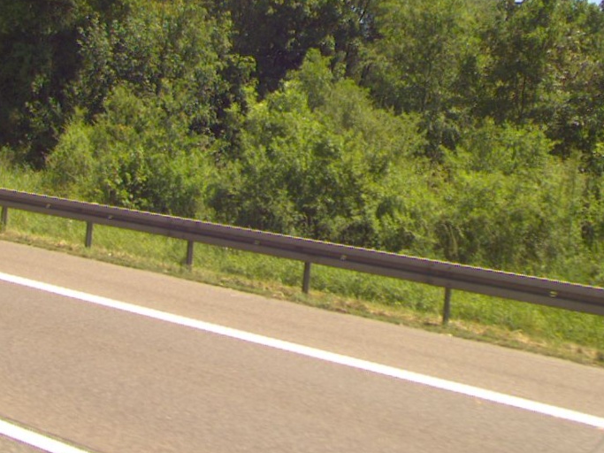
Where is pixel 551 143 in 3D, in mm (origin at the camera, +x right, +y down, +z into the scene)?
(7883, -2583, 28743)

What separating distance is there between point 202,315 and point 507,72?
21351 mm

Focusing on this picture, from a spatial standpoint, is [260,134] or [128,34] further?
[128,34]

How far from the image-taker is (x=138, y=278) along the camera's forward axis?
1171cm

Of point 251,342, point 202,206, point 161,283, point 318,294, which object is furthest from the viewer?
point 202,206

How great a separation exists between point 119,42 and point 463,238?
2125 cm

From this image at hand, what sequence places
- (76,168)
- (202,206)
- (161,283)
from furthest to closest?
(76,168) → (202,206) → (161,283)

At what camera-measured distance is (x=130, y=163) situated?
710 inches

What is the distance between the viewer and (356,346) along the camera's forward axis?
8852 millimetres

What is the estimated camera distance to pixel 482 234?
15.0m

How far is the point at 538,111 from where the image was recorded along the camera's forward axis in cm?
2869

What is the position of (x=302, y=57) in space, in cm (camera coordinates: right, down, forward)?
(-3, -646, 3462)

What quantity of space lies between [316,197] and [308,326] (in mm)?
6924

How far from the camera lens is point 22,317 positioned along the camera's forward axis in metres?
7.90

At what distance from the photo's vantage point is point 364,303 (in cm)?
1222

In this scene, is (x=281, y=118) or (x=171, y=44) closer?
(x=281, y=118)

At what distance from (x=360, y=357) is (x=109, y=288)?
358cm

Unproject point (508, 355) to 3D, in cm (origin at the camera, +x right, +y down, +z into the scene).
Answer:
(216, 131, 966)

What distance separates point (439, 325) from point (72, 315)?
199 inches

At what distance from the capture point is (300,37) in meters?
34.6

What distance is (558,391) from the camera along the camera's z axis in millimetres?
8094

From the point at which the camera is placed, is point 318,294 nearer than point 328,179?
Yes

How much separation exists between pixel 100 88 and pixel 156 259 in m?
14.5
